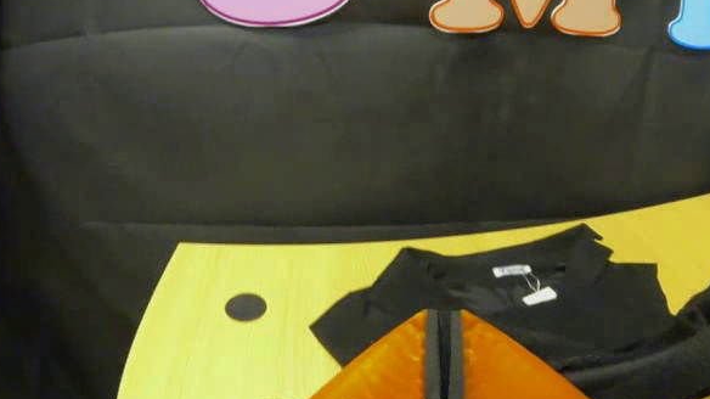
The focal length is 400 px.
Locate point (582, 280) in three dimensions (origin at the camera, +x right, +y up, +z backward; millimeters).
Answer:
(294, -136, -444)

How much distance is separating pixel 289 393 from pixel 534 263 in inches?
14.68

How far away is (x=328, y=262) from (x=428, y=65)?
34.9 cm

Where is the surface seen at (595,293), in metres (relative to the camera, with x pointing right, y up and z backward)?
(0.301, -0.156, -0.424)

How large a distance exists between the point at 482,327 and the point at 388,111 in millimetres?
478

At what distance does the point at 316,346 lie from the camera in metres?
0.40

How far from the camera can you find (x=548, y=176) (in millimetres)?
618

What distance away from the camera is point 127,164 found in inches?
22.56

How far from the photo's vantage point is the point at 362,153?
23.49 inches

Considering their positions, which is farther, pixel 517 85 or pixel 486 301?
pixel 517 85

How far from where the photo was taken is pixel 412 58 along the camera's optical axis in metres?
0.51

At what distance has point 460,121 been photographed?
56.5 centimetres

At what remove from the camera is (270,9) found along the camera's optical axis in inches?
18.53

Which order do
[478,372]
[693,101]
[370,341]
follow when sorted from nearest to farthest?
[478,372]
[370,341]
[693,101]

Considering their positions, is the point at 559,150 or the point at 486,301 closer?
the point at 486,301

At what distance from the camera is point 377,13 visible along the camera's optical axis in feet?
1.55

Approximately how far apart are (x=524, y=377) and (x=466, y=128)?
0.53 meters

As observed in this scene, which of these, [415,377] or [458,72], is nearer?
[415,377]

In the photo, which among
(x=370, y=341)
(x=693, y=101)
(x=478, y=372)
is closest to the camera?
(x=478, y=372)

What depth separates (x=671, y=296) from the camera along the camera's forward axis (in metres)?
0.39

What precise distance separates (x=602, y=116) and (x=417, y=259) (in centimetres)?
42.2

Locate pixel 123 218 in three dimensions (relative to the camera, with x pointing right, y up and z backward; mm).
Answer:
(-433, -59, -626)

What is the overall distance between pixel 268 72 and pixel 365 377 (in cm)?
50.5
